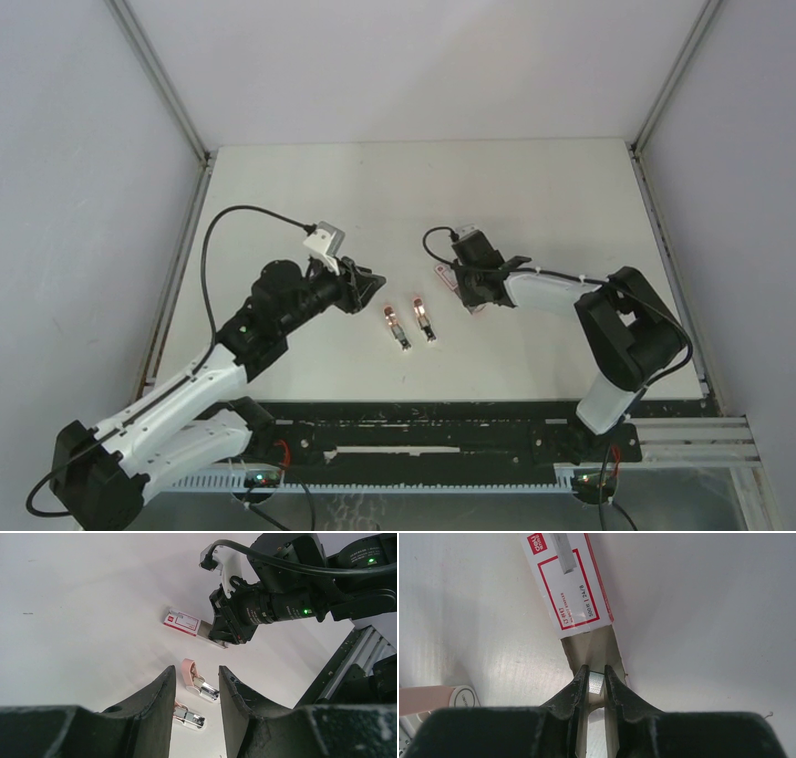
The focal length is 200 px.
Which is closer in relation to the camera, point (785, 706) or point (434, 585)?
point (434, 585)

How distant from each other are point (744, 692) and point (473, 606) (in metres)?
0.212

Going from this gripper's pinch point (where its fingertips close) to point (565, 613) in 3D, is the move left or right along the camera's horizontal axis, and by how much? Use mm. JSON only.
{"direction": "left", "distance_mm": 19}

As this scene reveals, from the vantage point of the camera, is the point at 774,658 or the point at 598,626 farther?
the point at 774,658

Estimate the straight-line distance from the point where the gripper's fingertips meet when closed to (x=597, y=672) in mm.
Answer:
4

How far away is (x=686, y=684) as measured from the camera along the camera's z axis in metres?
0.154

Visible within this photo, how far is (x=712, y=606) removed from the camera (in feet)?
0.448

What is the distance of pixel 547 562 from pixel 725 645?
0.438 feet

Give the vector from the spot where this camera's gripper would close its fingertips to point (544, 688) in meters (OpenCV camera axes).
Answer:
(-0.041, 0.017, 0.008)

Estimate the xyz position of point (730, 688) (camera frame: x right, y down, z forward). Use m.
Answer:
(0.102, 0.033, 0.154)

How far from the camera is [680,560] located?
128 millimetres

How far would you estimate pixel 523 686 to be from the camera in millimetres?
157

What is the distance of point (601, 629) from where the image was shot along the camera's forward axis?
0.141 m

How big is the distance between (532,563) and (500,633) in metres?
0.057

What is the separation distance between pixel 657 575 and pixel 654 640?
4.4 centimetres

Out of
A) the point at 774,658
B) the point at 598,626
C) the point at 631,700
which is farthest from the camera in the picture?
the point at 774,658

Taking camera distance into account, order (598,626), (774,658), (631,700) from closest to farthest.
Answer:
(631,700) → (598,626) → (774,658)

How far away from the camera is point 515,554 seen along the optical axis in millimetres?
129

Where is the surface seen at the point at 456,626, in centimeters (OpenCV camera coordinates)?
(-10.4, -1.4, 14.4)

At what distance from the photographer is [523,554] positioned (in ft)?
0.424

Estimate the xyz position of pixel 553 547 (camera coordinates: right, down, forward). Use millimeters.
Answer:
(-26, -55, 113)

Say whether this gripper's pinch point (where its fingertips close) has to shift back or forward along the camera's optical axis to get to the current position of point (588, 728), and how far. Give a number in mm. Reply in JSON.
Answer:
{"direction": "forward", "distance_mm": 19}

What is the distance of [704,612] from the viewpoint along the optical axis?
0.138 metres

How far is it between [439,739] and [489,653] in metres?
0.132

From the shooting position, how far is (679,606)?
0.137 metres

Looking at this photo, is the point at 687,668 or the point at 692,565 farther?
the point at 687,668

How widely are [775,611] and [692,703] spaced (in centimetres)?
8.6
